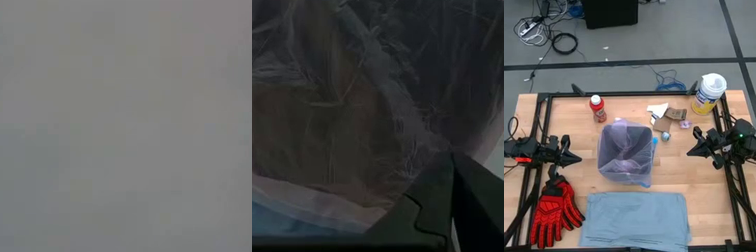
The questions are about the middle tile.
<question>Could you estimate how far pixel <485, 137> is from the camera?</question>
<answer>18.9 cm.</answer>
<question>Judging by depth only, is pixel <441, 28> nearer to the viewer than pixel <292, 85>?</question>
<answer>Yes.</answer>
<question>Range to pixel <335, 36>?</question>
<answer>17.8 cm.</answer>
<question>How far is pixel <441, 28> to pixel <335, 36>?</question>
<answer>5.6 cm.</answer>
<question>In this picture, how far from the camera is pixel <376, 92>?</question>
<answer>18.7 cm.</answer>
<question>How far apart are pixel <376, 92> and pixel <292, 85> in real space, point to point?</question>
<answer>4.9 cm.</answer>
<question>What distance is there between pixel <347, 6> and pixel <485, 137>?</question>
<answer>10.4 cm.</answer>
